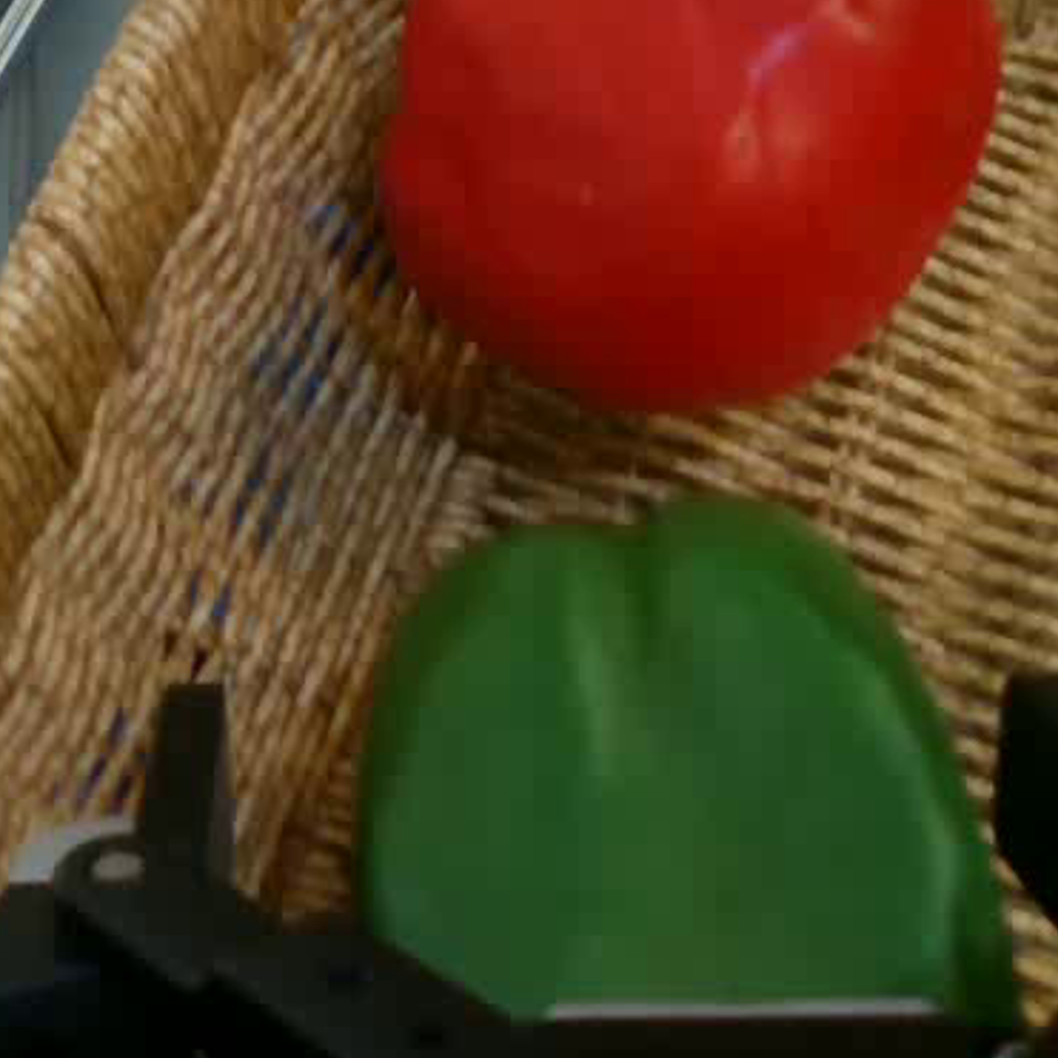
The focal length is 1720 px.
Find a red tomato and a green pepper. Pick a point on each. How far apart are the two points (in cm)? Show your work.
Red tomato: pixel (688, 104), depth ≈ 19.8 cm
Green pepper: pixel (668, 779), depth ≈ 16.9 cm
Offset in the image plane ≈ 7.2 cm
Depth offset = 19.8 - 16.9 = 2.9 cm
Distance = √(offset in the image plane² + depth offset²) = √(7.2² + 2.9²) = 7.8 cm
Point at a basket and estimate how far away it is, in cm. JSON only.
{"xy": [29, 577], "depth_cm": 20.5}
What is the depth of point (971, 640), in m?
0.233
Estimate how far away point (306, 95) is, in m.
0.237
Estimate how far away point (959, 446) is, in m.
0.245
